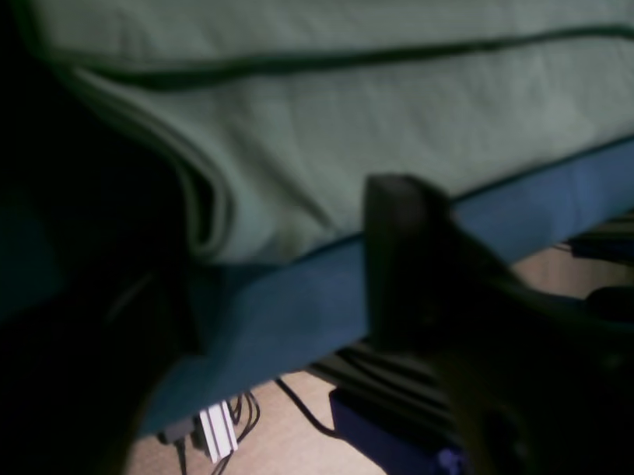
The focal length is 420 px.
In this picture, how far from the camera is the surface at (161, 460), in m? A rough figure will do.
0.82 meters
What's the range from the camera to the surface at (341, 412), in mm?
381 millimeters
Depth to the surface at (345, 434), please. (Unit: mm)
378 millimeters
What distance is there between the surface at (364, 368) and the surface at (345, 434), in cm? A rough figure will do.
7 centimeters
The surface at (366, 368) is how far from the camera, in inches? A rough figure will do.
14 inches
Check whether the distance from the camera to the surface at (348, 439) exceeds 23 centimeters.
yes
